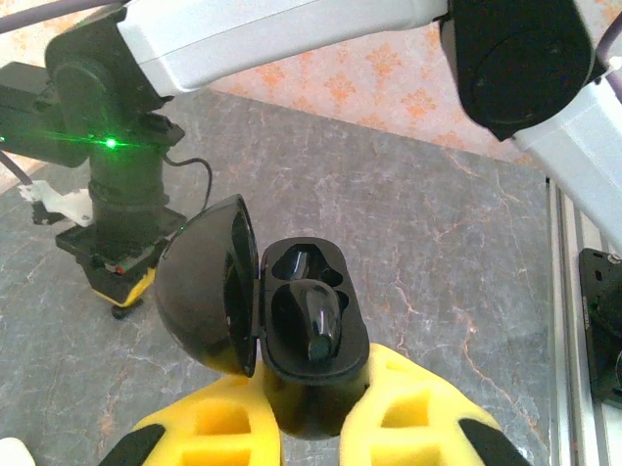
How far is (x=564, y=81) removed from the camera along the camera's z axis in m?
0.20

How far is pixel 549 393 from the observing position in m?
0.36

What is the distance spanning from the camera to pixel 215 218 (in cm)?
7.6

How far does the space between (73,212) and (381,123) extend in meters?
0.53

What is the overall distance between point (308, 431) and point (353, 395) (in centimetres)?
1.4

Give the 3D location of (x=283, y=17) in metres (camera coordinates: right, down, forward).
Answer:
(-0.015, -0.119, 0.210)

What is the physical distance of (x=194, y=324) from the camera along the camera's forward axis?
6.0 centimetres

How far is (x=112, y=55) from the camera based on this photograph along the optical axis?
0.746 ft

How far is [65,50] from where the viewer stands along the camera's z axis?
0.23 metres

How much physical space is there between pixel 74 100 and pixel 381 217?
1.226 ft

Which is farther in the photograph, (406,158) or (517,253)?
(406,158)

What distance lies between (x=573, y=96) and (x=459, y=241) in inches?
12.09

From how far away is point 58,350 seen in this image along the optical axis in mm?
369

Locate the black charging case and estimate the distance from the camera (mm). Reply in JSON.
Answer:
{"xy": [255, 302], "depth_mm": 78}

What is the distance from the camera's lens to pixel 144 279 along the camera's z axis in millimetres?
368

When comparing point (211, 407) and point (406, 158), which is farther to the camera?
point (406, 158)

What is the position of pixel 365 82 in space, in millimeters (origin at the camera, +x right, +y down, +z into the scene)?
(96, -263, 674)

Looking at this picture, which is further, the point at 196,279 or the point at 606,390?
the point at 606,390
